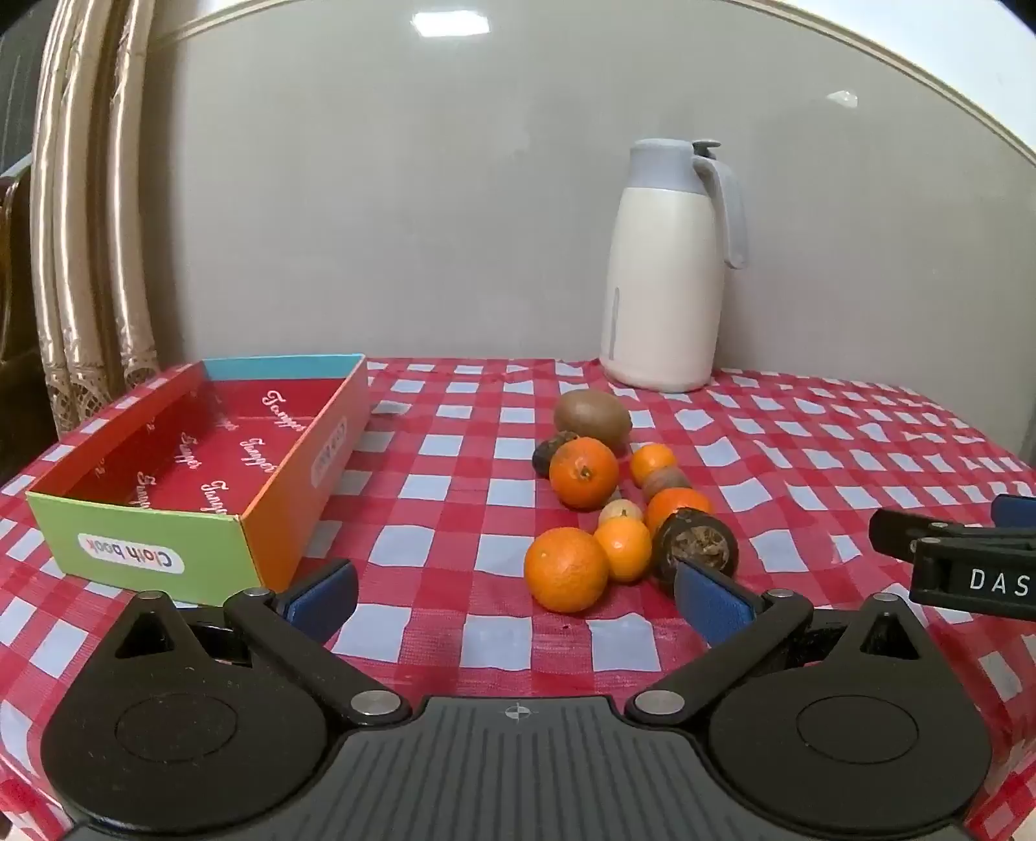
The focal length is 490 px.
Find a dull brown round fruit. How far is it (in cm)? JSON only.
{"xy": [591, 413], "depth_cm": 33.7}
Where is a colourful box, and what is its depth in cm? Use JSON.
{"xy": [199, 495], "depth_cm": 27.8}
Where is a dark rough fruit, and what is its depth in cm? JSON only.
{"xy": [692, 535], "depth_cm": 21.1}
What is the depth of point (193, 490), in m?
0.281
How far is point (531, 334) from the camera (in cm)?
60.3
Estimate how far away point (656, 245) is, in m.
0.430
